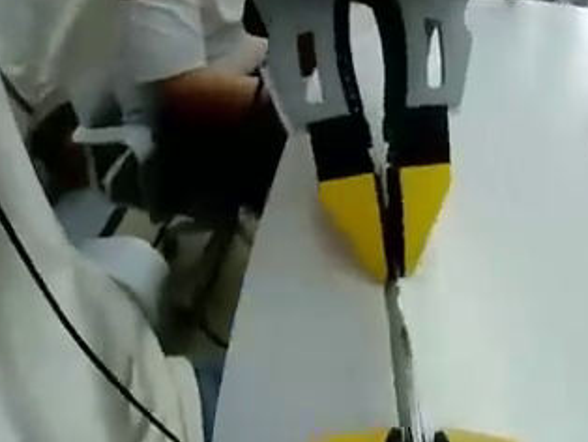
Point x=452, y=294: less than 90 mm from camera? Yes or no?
no

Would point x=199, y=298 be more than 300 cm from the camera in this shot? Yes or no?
no

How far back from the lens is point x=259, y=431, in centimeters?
12.6 cm

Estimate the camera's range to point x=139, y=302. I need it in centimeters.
38.4 cm

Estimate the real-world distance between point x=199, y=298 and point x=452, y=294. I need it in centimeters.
106.2 cm

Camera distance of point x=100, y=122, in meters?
0.862 m

